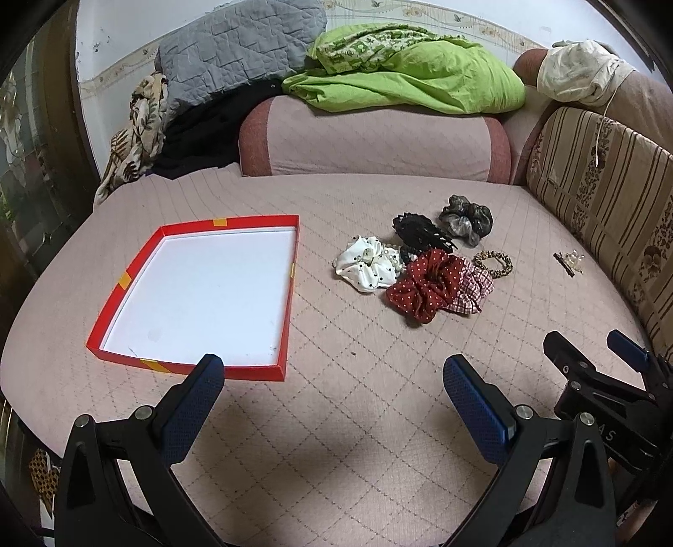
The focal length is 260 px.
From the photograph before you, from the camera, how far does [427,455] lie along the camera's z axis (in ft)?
0.566

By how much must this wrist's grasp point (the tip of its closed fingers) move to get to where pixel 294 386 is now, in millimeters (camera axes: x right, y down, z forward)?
(-37, 62, 92)

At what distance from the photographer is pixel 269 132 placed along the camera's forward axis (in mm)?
577

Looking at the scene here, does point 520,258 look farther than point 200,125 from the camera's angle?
No

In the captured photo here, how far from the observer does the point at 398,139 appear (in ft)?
1.897

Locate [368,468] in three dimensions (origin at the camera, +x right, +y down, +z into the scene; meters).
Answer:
(0.027, 0.152, 0.168)

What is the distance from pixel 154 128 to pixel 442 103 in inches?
34.16

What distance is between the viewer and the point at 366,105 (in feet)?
1.768

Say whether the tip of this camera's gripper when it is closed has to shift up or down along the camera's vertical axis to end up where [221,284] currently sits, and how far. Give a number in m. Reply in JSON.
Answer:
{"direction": "up", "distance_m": 0.031}

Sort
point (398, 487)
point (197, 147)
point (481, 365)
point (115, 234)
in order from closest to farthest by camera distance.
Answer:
point (398, 487)
point (481, 365)
point (115, 234)
point (197, 147)

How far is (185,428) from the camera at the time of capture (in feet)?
0.215

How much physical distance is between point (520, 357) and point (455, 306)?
10.5 centimetres

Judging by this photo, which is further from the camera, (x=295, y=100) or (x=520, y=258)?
(x=295, y=100)

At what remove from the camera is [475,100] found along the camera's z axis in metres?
0.505

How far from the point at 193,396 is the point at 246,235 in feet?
1.148

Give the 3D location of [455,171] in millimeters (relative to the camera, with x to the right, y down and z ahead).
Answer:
(333, -303, 615)

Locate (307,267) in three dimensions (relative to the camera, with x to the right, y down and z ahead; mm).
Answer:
(-38, -18, 350)

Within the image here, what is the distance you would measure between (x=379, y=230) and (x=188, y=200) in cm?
44.0

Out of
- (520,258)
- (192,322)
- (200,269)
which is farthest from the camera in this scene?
(520,258)

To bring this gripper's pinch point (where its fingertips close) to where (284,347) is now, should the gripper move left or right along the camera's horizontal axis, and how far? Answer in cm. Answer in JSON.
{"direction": "left", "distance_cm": 4.8}

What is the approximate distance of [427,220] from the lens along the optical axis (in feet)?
1.234

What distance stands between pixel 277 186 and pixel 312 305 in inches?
14.30

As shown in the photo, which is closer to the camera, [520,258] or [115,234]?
[520,258]

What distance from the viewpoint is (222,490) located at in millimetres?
147

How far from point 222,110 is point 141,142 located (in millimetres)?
313

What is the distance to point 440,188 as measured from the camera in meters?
0.545

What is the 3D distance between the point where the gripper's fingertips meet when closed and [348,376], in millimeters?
116
